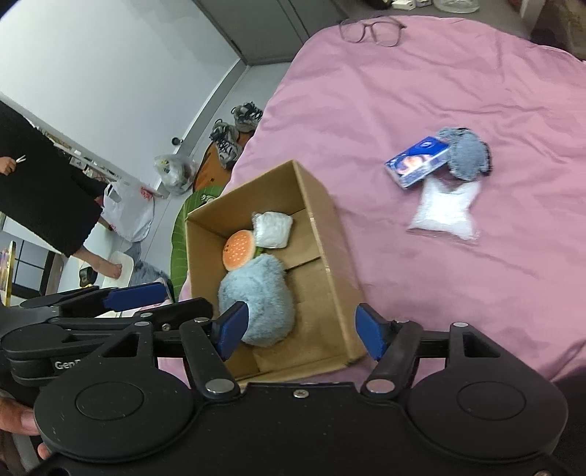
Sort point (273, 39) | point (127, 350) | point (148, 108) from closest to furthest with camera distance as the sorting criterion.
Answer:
point (127, 350)
point (148, 108)
point (273, 39)

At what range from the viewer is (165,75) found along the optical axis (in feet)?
3.39

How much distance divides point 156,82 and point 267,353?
1313 mm

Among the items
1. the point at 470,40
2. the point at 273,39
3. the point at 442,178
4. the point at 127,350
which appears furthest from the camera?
the point at 273,39

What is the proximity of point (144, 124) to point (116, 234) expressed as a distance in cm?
71.2

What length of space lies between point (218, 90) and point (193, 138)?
1.063 feet

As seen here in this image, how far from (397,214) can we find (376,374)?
0.26 meters

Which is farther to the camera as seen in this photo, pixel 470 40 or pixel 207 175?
pixel 207 175

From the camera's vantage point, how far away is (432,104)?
0.32 meters

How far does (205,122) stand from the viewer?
1.31 meters

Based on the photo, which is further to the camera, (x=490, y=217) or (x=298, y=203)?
(x=298, y=203)

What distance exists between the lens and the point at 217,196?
3.614ft

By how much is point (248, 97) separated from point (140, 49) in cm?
63.5

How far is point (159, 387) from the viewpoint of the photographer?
5.1 cm

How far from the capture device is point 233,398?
5.2 cm

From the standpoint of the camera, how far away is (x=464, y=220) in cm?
24.7

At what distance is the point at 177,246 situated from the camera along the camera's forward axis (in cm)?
111.0

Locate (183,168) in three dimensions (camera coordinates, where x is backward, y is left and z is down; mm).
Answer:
(-1146, 544, -334)

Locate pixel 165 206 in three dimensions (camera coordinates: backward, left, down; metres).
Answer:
(-1.251, 0.686, -0.174)

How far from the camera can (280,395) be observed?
0.181 feet

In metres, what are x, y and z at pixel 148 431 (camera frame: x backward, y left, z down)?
(-0.036, 0.029, 0.036)

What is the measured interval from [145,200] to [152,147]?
284mm

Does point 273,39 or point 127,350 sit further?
point 273,39
